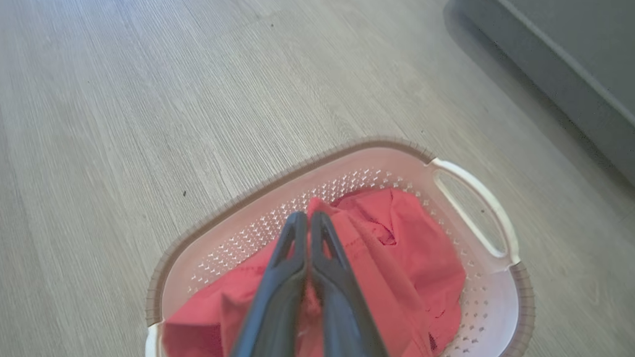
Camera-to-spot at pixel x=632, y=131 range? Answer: Its depth is about 36.1 centimeters.
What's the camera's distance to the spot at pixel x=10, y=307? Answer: It's 38.3 centimeters away.
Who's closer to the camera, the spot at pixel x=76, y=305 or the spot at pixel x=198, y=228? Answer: The spot at pixel x=198, y=228 is closer to the camera.
